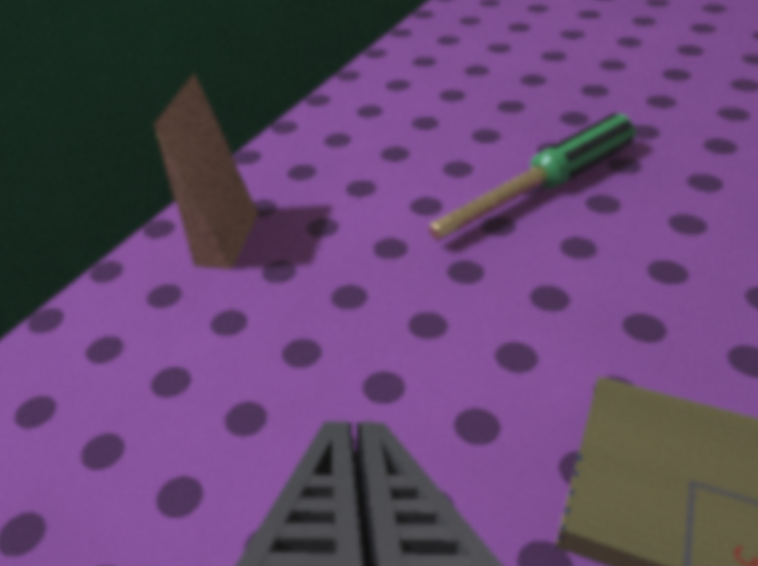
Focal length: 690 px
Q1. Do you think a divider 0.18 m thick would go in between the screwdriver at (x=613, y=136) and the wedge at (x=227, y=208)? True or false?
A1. False

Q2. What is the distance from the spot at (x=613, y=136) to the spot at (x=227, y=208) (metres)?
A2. 0.19 m

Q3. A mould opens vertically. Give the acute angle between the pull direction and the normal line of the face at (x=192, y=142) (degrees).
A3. 76 degrees

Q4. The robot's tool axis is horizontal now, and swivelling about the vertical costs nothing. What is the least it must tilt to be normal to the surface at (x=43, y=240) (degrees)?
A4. 0 degrees

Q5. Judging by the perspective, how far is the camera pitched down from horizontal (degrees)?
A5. 41 degrees

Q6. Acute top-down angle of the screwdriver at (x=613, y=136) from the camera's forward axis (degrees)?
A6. 52 degrees

